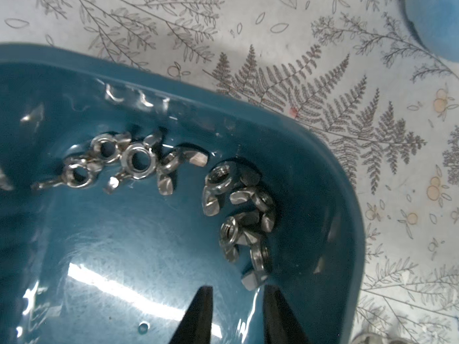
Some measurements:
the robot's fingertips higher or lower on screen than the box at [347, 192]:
Lower.
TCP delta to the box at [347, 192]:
3.9 centimetres to the right; 4.5 centimetres up; 0.7 centimetres forward.
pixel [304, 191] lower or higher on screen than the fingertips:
Higher.
